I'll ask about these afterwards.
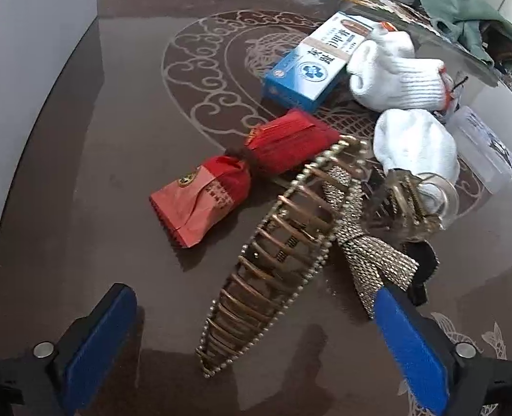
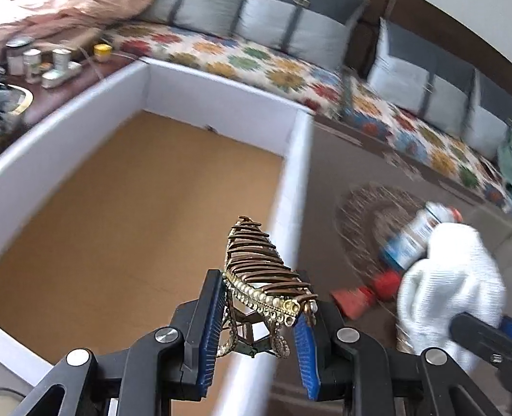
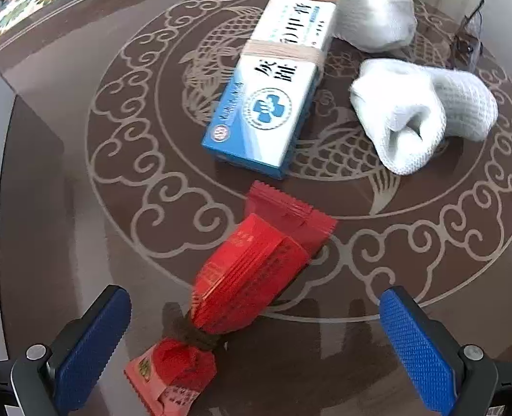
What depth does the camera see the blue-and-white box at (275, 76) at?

14.4 cm

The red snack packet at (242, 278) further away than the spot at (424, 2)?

no

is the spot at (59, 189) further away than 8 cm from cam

yes

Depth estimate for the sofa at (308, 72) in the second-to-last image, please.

118.1 cm

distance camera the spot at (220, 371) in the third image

12.4 cm

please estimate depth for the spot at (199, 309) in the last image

10.7 cm

